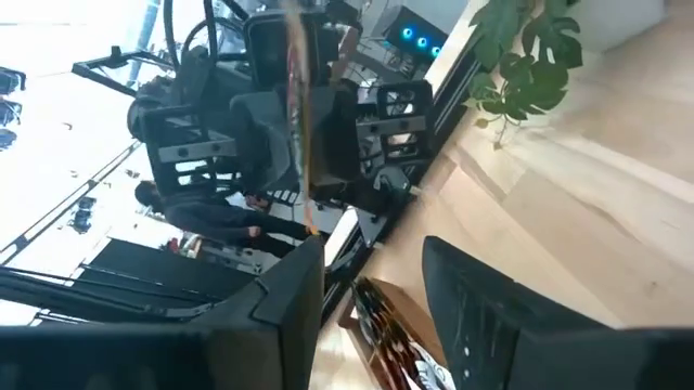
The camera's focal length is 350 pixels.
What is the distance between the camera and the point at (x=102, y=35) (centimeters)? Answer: approximately 353.9 cm
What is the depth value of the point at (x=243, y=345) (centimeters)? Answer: approximately 3.6 cm
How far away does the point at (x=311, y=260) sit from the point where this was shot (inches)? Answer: approximately 3.3 in
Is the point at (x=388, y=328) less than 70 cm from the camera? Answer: yes
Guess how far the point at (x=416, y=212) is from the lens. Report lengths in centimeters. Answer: approximately 50.5 cm
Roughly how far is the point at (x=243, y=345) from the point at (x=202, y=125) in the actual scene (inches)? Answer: approximately 8.4 in
